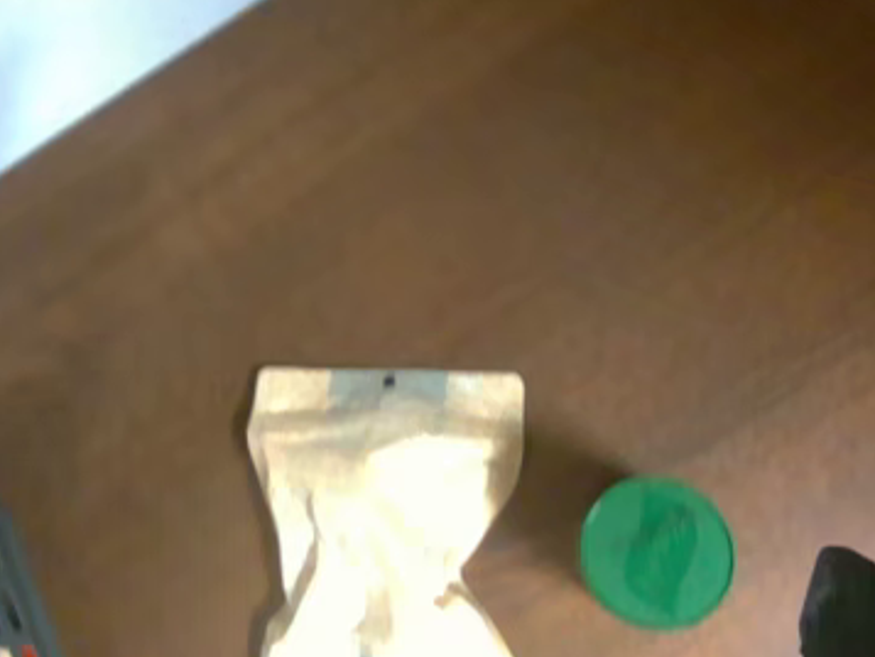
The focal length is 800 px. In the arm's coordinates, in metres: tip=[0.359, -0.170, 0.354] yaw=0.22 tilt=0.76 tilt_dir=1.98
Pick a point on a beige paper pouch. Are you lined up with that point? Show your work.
Beige paper pouch: at (386, 444)
Going straight down, the gripper lands at: (515, 567)
Error right in the image ≈ -0.066 m
Error up in the image ≈ 0.064 m
Image right, in the arm's axes = (cos(yaw), sin(yaw)) = (cos(0.22), sin(0.22)) = (0.976, 0.218)
Image up, in the arm's axes = (-sin(yaw), cos(yaw)) = (-0.218, 0.976)
Move = error right × image right + error up × image up = -0.066 × (0.976, 0.218) + 0.064 × (-0.218, 0.976) = (-0.078, 0.048) m
Goal = tip + move = (0.359, -0.170) + (-0.078, 0.048) = (0.281, -0.122) m
Length of the move = √((-0.078)² + 0.048²) = 0.092 m
Lined up (within 0.02 m)? 0.092 ≥ 0.02, so no
